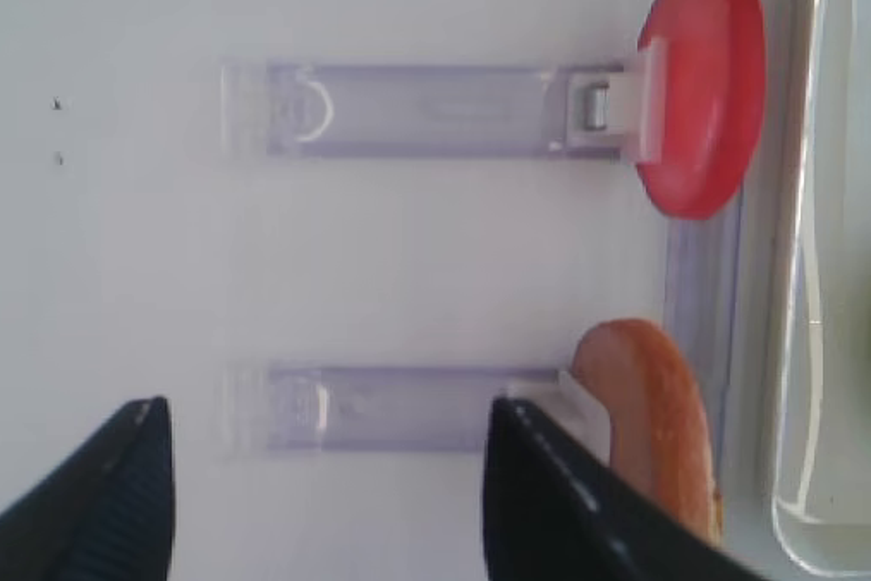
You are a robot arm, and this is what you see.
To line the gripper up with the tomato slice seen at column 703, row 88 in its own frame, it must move 0.022 m up.
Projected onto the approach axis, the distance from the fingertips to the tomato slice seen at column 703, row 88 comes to 0.135 m.
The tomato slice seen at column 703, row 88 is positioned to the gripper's right.
